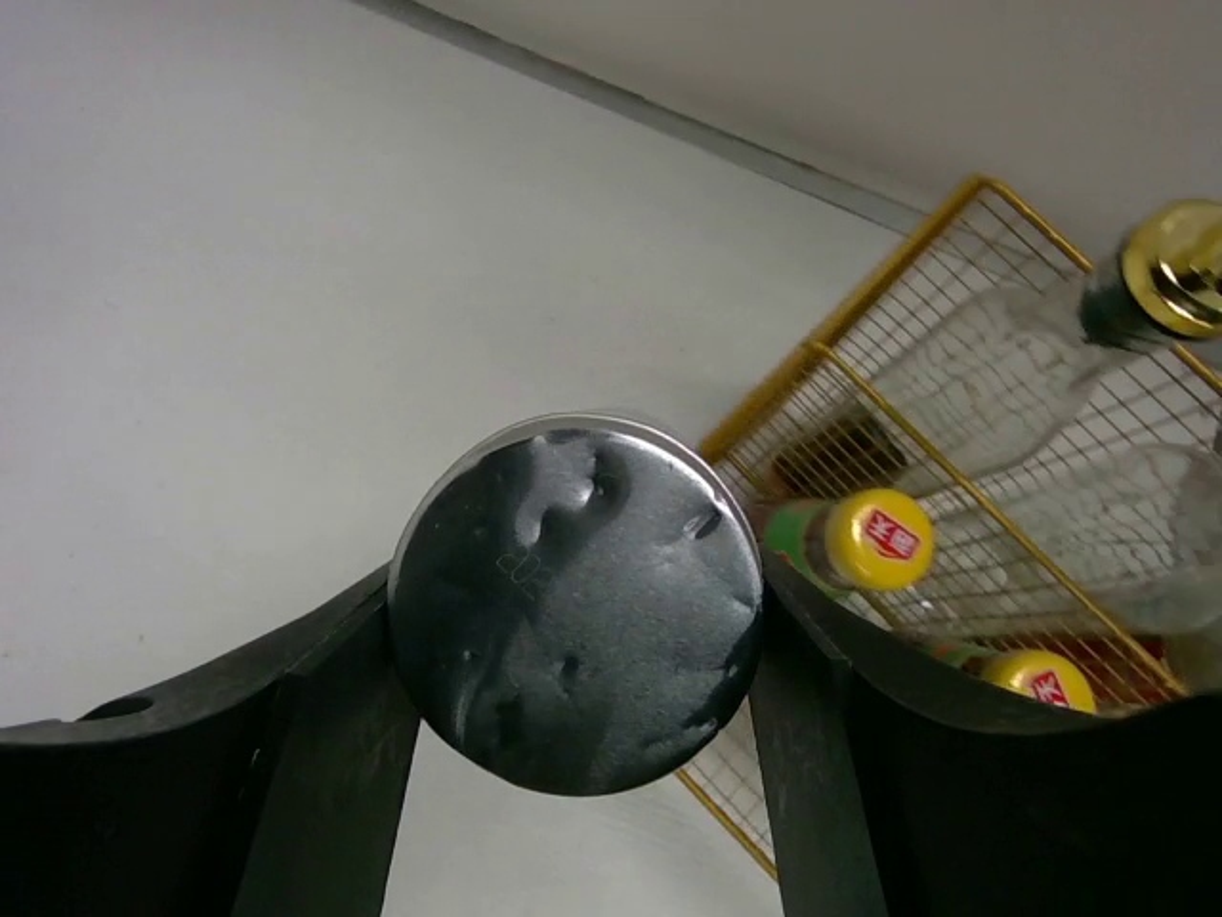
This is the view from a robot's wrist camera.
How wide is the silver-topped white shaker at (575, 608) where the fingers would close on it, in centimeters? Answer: roughly 5.7 cm
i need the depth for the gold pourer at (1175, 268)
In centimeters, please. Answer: roughly 18.3 cm
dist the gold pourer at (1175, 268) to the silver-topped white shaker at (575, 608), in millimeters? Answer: roughly 174 mm
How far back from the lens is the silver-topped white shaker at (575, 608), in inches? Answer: roughly 4.5 in
